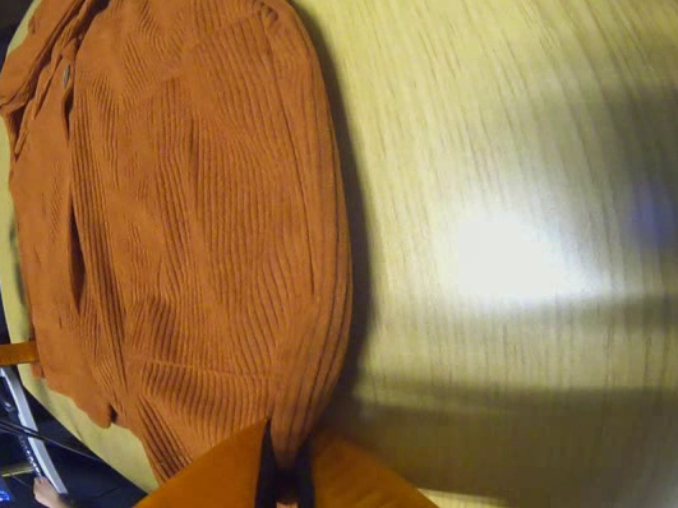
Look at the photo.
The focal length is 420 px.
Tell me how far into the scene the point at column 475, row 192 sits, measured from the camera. About 10.1 centimetres
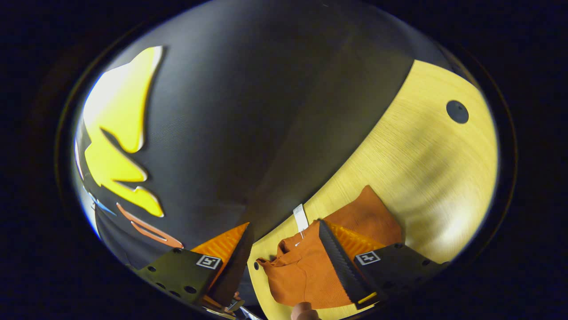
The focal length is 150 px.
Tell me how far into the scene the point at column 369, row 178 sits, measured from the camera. About 26.6 centimetres
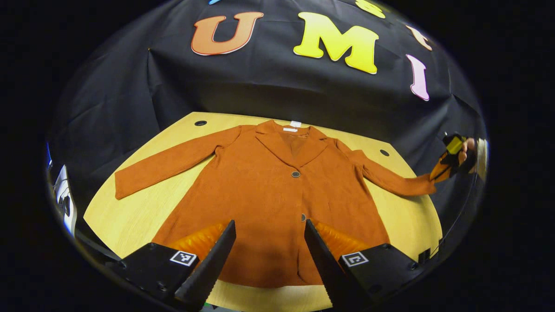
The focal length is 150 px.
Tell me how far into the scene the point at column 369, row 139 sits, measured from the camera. About 63.2 centimetres
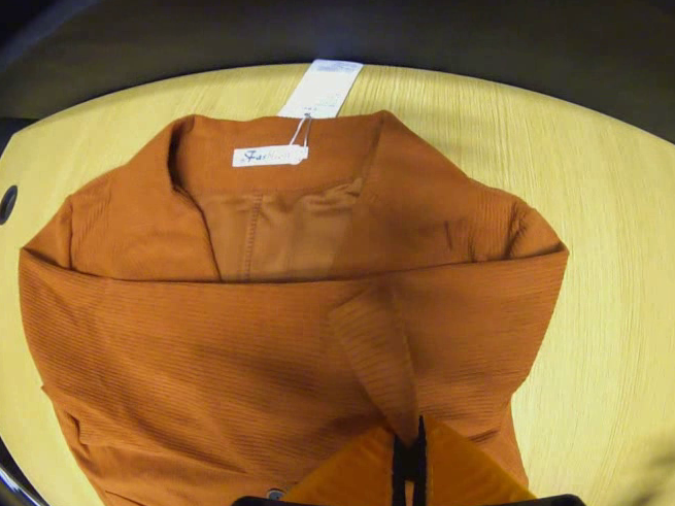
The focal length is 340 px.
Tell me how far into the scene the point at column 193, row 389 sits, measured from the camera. About 18.1 centimetres
